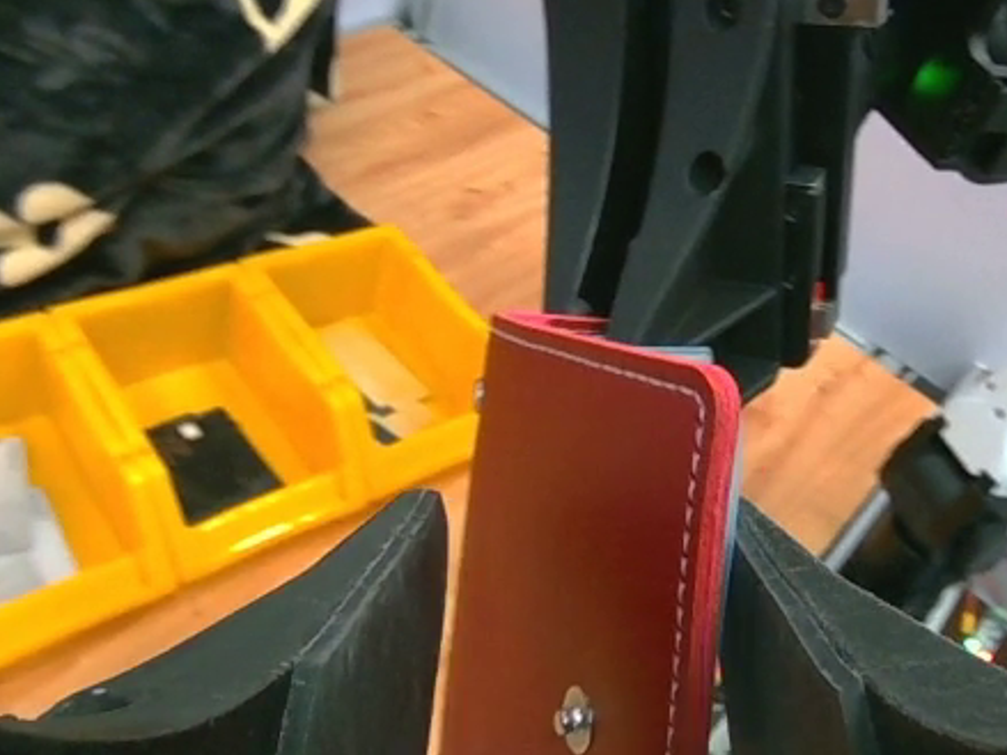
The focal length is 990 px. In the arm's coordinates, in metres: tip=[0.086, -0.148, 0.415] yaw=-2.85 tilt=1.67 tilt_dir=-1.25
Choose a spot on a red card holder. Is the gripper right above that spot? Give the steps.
Red card holder: pixel (611, 421)
Going straight down, the gripper lands at: (572, 507)
Error right in the picture: about 0.000 m
Error up in the picture: about -0.002 m
Picture right, in the arm's axes = (cos(yaw), sin(yaw)) = (cos(-2.85), sin(-2.85)) = (-0.958, -0.287)
Picture up, in the arm's axes = (-sin(yaw), cos(yaw)) = (0.287, -0.958)
Move = error right * picture right + error up * picture up = 0.000 * (-0.958, -0.287) + (-0.002) * (0.287, -0.958) = (-0.001, 0.002) m
Goal = tip + move = (0.086, -0.148) + (-0.001, 0.002) = (0.085, -0.146) m
Length of the move = sqrt((-0.001)^2 + 0.002^2) = 0.002 m
Lined up (within 0.02 m)? 0.002 < 0.02, so yes
